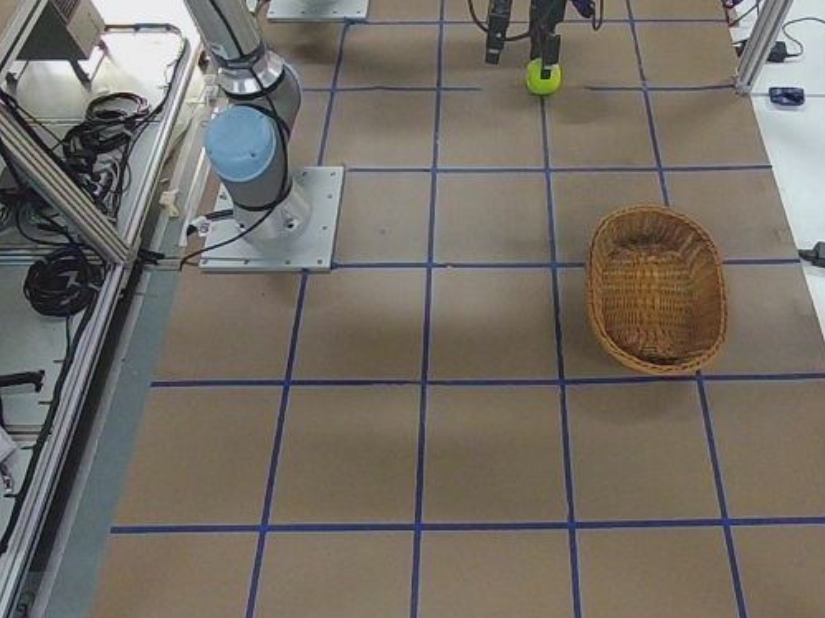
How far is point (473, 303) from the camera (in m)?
1.14
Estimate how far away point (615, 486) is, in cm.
97.5
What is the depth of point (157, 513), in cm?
95.7
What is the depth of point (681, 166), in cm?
130.1
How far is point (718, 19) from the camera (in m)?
1.55
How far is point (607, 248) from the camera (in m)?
1.17
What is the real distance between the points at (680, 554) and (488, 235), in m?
0.66
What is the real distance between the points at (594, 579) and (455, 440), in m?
0.30
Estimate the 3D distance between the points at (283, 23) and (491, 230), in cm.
82.0
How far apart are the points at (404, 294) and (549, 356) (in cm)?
29.6
